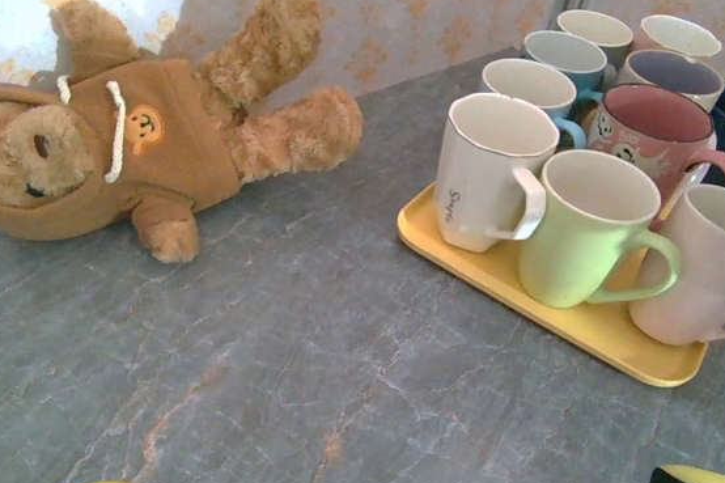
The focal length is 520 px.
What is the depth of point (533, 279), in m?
0.409
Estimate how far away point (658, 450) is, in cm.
34.8
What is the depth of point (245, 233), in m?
0.449
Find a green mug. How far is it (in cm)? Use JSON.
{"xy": [593, 231], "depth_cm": 34.2}
